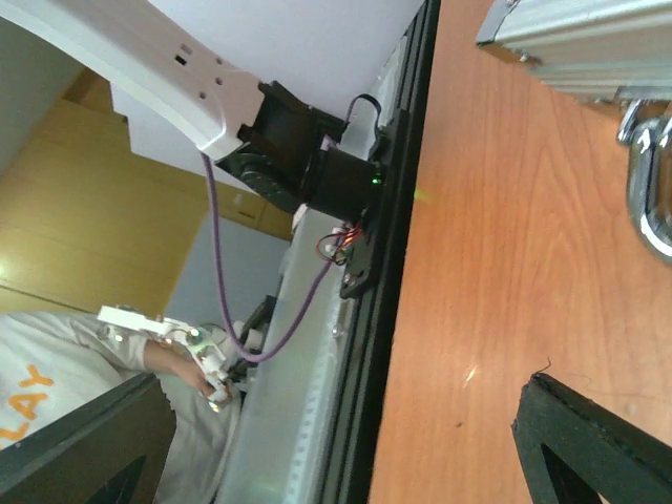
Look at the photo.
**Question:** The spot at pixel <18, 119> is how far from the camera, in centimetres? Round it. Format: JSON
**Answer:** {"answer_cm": 276}

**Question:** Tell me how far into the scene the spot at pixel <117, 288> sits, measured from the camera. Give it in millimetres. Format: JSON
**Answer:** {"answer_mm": 2789}

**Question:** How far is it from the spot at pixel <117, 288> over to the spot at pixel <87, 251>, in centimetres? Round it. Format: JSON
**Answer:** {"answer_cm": 32}

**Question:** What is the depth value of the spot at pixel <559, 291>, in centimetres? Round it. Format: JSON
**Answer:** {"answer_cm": 15}

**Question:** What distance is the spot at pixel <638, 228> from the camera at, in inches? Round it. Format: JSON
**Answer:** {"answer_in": 5}

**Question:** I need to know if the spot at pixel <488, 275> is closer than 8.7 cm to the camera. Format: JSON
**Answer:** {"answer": false}

